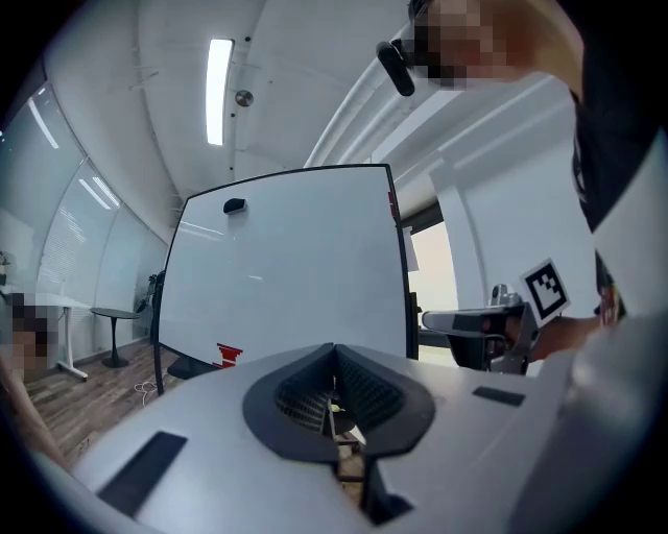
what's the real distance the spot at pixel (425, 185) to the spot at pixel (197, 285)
roughly 52.3 in

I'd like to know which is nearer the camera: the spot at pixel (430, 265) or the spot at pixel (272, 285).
The spot at pixel (272, 285) is the nearer one.

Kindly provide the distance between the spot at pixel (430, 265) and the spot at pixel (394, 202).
roughly 25.6 in

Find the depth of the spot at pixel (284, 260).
I'd say 22.4 in.

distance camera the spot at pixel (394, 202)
22.9 in or so.

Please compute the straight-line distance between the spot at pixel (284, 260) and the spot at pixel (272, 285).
Roughly 4.0 in in a straight line.

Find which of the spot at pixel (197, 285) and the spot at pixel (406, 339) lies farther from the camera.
That would be the spot at pixel (197, 285).

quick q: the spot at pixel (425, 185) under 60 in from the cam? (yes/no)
Yes

